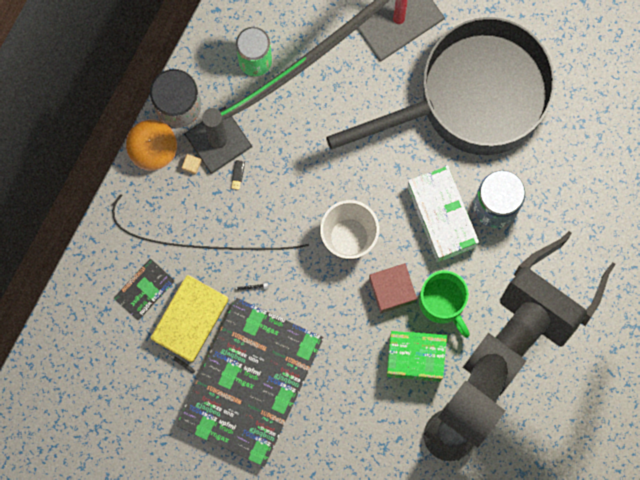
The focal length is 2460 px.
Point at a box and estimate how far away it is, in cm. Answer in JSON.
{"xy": [416, 356], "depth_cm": 375.1}
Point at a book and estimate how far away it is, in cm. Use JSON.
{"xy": [250, 381], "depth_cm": 379.8}
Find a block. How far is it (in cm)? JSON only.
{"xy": [191, 164], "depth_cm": 384.5}
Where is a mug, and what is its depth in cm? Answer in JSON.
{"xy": [445, 299], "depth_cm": 383.6}
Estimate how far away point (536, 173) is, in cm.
386.4
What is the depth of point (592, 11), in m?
3.90
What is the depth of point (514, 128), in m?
3.87
